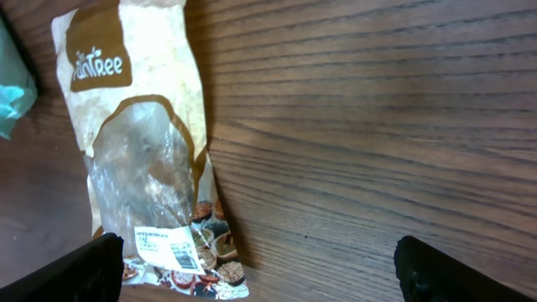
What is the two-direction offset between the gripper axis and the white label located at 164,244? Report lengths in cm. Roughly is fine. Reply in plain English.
To center the white label located at 164,244 on the tool axis, the gripper moves 7 centimeters to the left and 6 centimeters down.

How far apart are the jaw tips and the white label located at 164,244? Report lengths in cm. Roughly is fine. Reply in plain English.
The distance separating the white label located at 164,244 from the fingertips is 12 centimeters.

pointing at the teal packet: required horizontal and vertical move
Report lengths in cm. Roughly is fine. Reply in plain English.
Before approaching the teal packet, the arm must first move 20 centimeters to the left and 3 centimeters up.

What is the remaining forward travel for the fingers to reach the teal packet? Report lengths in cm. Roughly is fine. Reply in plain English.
Ignoring sideways offset, the teal packet is ahead of the fingertips along the tool axis by 15 centimeters.

